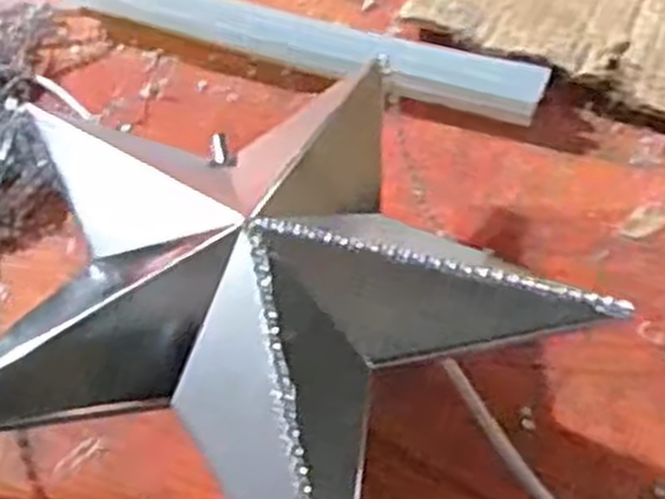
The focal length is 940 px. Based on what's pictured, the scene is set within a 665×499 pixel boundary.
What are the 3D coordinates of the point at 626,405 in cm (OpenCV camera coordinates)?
(12.5, 6.6, 41.9)

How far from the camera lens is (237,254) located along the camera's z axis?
1.067 feet

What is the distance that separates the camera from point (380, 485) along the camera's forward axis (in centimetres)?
37.7

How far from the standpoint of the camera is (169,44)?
54.0 cm

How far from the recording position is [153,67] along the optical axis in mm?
527

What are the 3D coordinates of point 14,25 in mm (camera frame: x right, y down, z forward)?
(-186, -131, 526)

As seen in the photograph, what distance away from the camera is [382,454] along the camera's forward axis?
38.2 centimetres

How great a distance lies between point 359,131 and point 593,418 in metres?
0.158

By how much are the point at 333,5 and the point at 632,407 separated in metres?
0.283

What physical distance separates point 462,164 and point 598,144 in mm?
75

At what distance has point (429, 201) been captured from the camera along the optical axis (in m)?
0.463

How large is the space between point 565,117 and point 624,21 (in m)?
0.082

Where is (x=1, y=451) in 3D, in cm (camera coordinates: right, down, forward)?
(-14.3, 8.6, 39.8)

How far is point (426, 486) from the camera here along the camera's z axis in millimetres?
382

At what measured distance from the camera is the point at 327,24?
0.540 metres

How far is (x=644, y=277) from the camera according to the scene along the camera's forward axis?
45.3 centimetres
